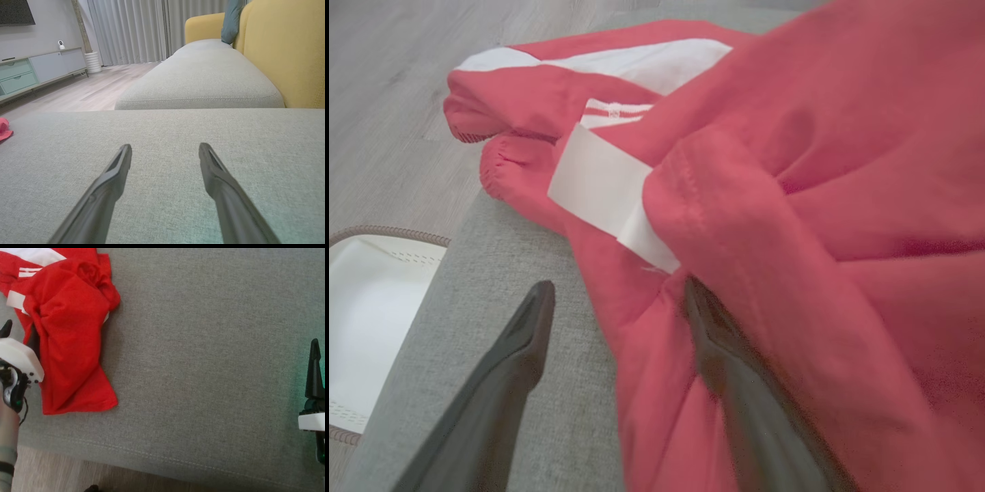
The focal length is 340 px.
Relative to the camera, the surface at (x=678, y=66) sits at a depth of 15.3 cm.
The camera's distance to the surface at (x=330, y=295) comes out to 39.6 cm.
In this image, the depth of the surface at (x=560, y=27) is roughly 93.6 cm.
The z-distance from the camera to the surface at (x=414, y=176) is 67.9 cm.
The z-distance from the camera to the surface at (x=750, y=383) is 6.8 cm.
